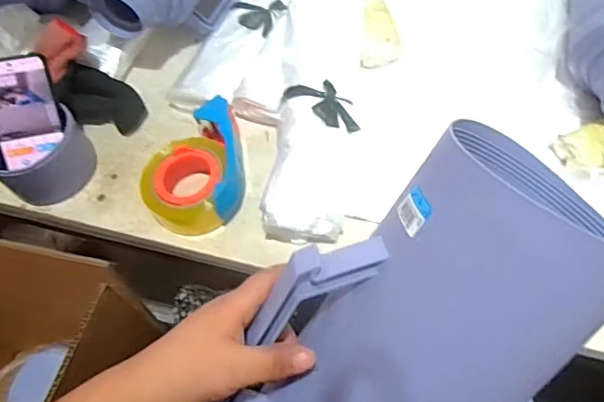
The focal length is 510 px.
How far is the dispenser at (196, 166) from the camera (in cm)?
61.8
